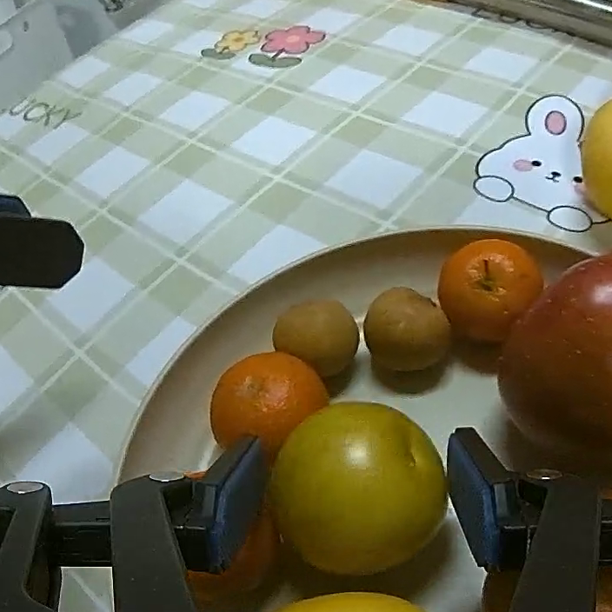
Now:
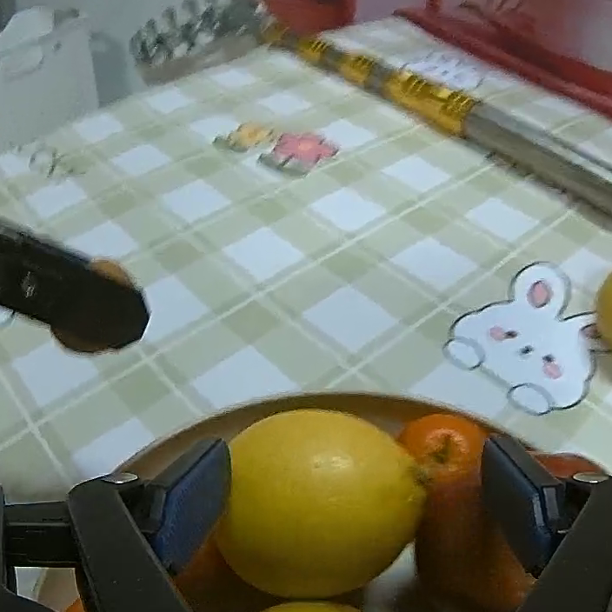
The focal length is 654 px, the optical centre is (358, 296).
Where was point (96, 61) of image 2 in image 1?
[67, 32]
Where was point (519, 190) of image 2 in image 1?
[512, 36]
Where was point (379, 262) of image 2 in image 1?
[390, 123]
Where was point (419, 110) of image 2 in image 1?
out of view
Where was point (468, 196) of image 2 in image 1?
[463, 49]
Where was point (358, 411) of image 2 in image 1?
[396, 260]
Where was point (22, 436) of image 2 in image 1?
[70, 365]
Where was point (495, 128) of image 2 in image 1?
out of view
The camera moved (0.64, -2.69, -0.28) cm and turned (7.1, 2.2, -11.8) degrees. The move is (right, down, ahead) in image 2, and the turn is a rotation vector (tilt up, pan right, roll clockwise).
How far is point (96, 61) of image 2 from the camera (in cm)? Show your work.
Same point in image 1: (67, 32)
Lens distortion: too large to triangulate
Depth by eye ≈ 138.1 cm
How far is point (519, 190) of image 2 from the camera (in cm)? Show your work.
Same point in image 1: (512, 36)
Lens distortion: too large to triangulate
Depth by eye ≈ 40.7 cm
